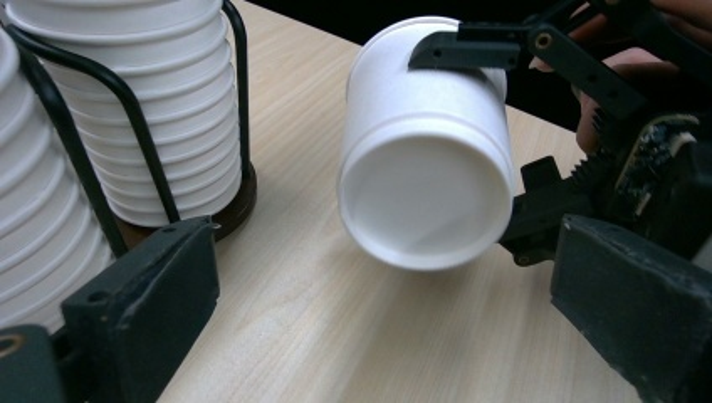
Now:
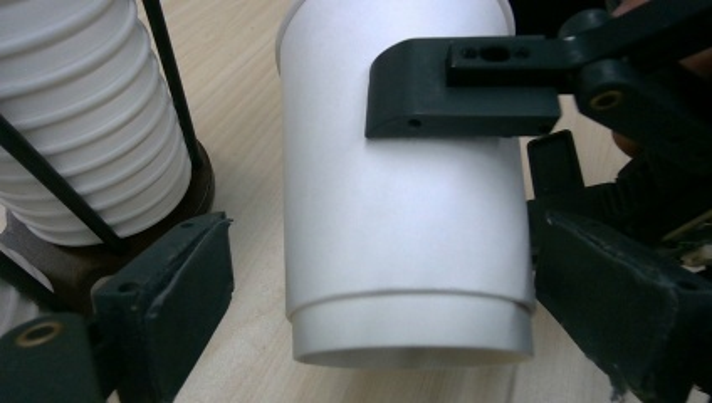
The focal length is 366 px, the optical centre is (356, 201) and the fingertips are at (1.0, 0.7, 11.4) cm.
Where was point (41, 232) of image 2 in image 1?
[122, 212]
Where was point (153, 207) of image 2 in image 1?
[211, 201]
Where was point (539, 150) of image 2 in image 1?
[530, 171]
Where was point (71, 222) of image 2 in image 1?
[153, 204]
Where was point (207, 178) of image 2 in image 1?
[252, 188]
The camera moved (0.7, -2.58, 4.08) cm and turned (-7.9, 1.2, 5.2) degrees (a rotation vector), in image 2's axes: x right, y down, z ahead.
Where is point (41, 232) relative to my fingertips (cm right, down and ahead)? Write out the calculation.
Same point in image 1: (122, 212)
Lens distortion: small
Without the rotation = (122, 212) rotated by (7.9, -1.2, -5.2) degrees = (110, 183)
Shift in x = 110 - 41 = 69 px
Pixels from centre = 110 - 356 = -246 px
Depth = (focal length × move right - pixels from centre × move ahead) / shift = (366 × 0.7 - (-246) × 4.08) / 69 = (256.2 - (-1003.68)) / 69 = 1259.88 / 69 = 18.3 cm
Right of the camera ≈ -16.0 cm
Down from the camera ≈ 1.6 cm
Offset = (right, down, depth) - fingertips = (-16.0, 1.6, 18.3) - (1.0, 0.7, 11.4) = (-17.0, 0.9, 6.9) cm
Between the fingers? no
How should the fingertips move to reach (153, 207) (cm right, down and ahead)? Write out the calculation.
Same point in image 1: (211, 201)
Lens distortion: small
Without the rotation = (211, 201) rotated by (7.9, -1.2, -5.2) degrees = (199, 164)
Shift in x = 199 - 153 = 46 px
Pixels from centre = 199 - 356 = -157 px
Depth = (focal length × move right - pixels from centre × move ahead) / shift = (366 × 0.7 - (-157) × 4.08) / 46 = (256.2 - (-640.56)) / 46 = 896.76 / 46 = 19.5 cm
Right of the camera = (x - centre x) × depth / focal length = (153 - 356) × 19.5 / 366 = -10.8 cm
Down from the camera = (y - centre y) × depth / focal length = (207 - 201) × 19.5 / 366 = 0.3 cm
Offset = (right, down, depth) - fingertips = (-10.8, 0.3, 19.5) - (1.0, 0.7, 11.4) = (-11.8, -0.4, 8.1) cm
Between the fingers? no
